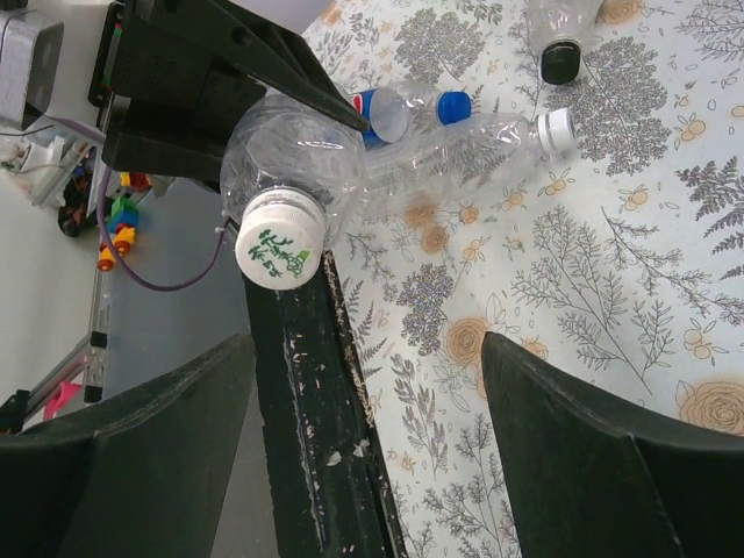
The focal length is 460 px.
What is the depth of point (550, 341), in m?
0.330
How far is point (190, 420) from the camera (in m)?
0.096
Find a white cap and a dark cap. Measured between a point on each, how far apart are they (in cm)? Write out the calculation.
White cap: at (558, 130), depth ≈ 33.3 cm
Dark cap: at (563, 62), depth ≈ 36.2 cm
Difference across the image ≈ 6.7 cm
Depth difference = 36.2 − 33.3 = 2.9 cm
Total distance = √(difference across the image² + depth difference²) = √(6.7² + 2.9²) = 7.3 cm
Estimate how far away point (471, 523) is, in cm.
32.2
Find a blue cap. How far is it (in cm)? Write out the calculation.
Position in the image: (455, 106)
Edges: (436, 110), (470, 104)
Size in the image = √((470 − 436)² + (110 − 104)²) = 35 px
Real size ≈ 3.3 cm
Distance from the camera = focal length × real size / size in the image = 460 × 3.3 / 35 = 43.4 cm
